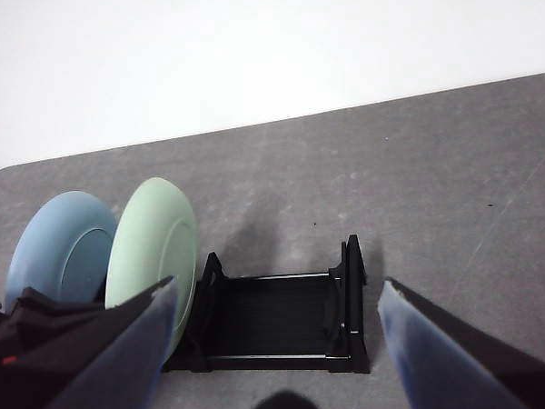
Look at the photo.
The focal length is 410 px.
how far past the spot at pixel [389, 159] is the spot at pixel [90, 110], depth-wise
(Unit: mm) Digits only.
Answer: 224
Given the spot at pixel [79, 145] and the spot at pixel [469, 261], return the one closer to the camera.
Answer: spot at pixel [469, 261]
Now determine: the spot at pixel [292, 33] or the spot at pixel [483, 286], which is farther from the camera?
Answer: spot at pixel [292, 33]
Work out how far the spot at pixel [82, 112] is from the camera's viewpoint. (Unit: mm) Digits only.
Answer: 865
